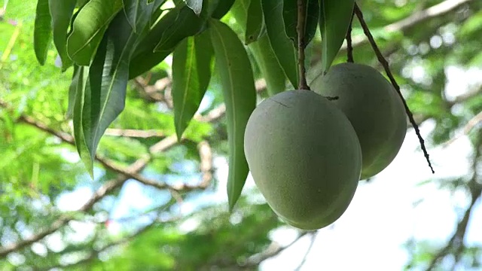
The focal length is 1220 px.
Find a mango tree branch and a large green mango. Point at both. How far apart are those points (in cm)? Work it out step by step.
Mango tree branch: at (392, 80), depth: about 102.2 cm
Large green mango: at (303, 157), depth: about 89.6 cm
Offset in the image plane: about 10.2 cm
Depth offset = 102.2 - 89.6 = 12.6 cm
Straight-line distance = sqrt(offset in the image plane^2 + depth offset^2) = sqrt(10.2^2 + 12.6^2) = 16.2 cm
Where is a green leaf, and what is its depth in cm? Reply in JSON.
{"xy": [234, 99], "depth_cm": 108.7}
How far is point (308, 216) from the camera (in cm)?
90.7
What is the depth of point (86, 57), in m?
1.036
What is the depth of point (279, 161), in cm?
90.2
